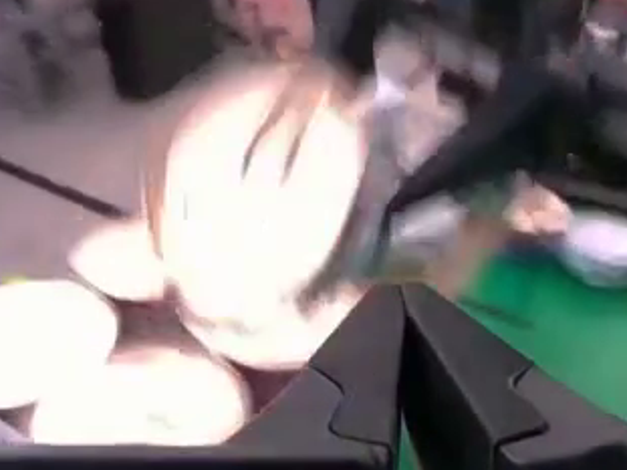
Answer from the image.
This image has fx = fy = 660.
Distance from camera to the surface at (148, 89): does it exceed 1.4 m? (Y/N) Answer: Y.
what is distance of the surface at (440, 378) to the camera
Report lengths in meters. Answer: 0.075 m.
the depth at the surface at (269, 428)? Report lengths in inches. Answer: 2.4 in.
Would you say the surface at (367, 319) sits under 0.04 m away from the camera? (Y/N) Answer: N.
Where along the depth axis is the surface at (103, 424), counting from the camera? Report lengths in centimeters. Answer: 29.2 cm.
